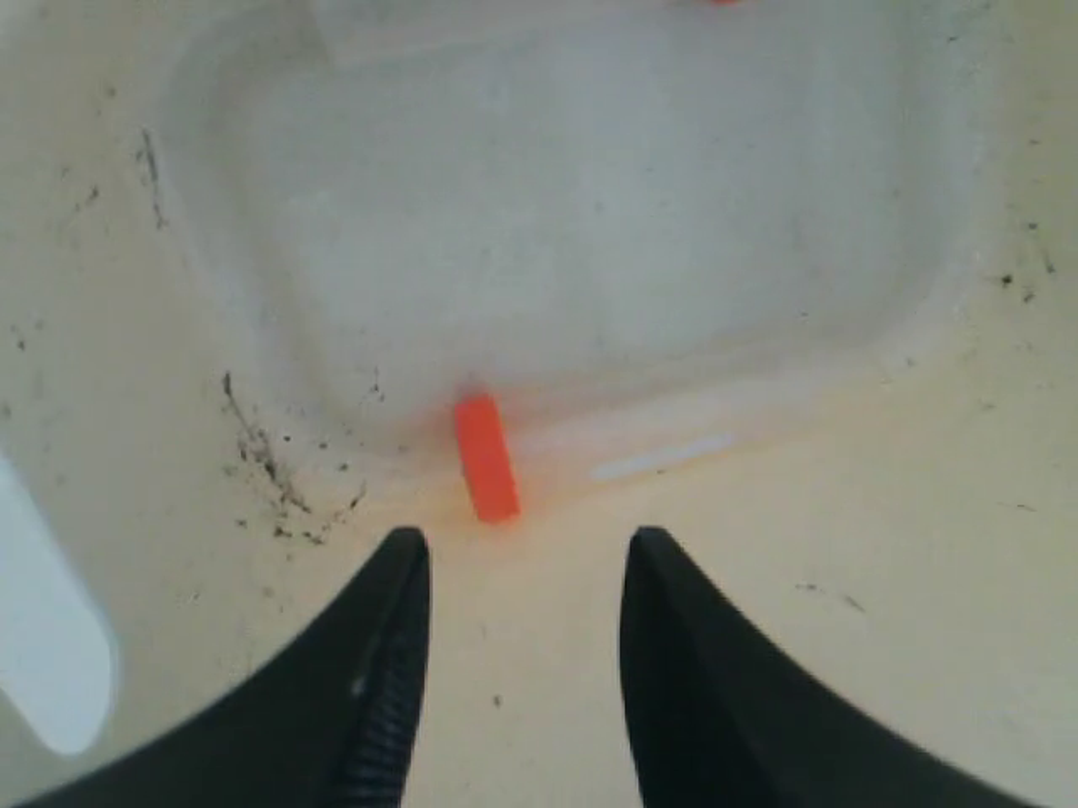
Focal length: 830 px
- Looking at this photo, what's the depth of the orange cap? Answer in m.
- 0.241 m
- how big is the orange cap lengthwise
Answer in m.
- 0.038 m
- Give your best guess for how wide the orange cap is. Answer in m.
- 0.013 m
